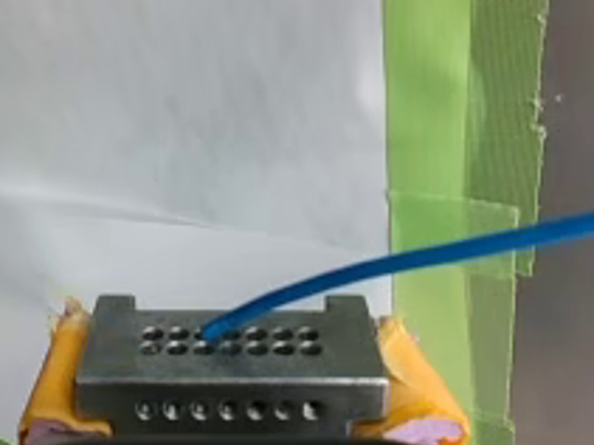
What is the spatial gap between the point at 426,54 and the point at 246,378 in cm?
15.2

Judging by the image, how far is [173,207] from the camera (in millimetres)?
325

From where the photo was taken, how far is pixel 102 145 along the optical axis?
32.6cm

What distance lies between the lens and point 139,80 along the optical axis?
29.7 cm

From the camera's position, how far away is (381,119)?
0.257 meters

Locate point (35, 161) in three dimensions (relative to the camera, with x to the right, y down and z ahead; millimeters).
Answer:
(-112, -26, 353)

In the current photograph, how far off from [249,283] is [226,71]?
8.9 cm

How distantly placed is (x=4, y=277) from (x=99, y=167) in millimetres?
118

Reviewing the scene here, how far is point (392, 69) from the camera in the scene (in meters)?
0.245

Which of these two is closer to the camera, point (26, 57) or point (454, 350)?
point (454, 350)

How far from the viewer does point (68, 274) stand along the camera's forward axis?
1.265 ft

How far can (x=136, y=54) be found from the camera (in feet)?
0.953

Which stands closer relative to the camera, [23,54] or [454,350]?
[454,350]

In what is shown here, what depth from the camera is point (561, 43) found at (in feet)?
0.736

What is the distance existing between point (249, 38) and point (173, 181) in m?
0.075

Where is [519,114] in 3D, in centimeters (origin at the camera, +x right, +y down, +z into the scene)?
(6.0, -2.9, 23.9)

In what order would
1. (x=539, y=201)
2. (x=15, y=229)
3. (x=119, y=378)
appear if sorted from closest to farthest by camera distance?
(x=119, y=378) < (x=539, y=201) < (x=15, y=229)
